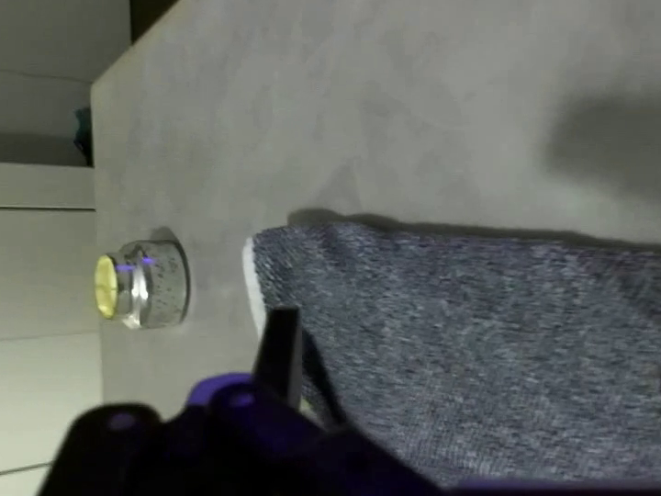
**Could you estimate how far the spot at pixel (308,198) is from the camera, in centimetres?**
45.3 cm

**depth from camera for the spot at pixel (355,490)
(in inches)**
3.4 in

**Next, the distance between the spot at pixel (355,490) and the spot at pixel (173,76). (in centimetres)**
59.3 cm

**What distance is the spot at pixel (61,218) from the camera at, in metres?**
2.279 m

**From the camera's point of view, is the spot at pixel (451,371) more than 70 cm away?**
No

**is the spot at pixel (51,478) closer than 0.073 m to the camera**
No

